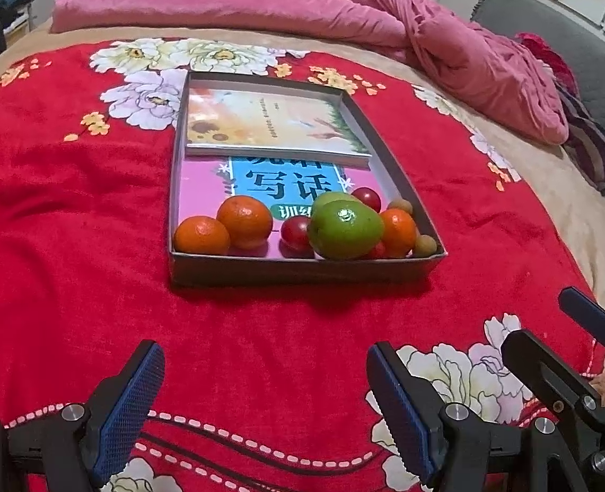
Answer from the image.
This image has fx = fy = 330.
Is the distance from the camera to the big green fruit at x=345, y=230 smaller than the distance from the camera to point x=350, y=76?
yes
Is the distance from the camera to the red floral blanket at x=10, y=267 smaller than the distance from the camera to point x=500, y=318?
yes
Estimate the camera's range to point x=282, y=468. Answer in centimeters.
16.3
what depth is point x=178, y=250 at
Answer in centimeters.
19.9
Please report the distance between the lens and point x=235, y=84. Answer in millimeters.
392
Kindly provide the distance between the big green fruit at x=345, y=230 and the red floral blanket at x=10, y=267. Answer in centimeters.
25.3
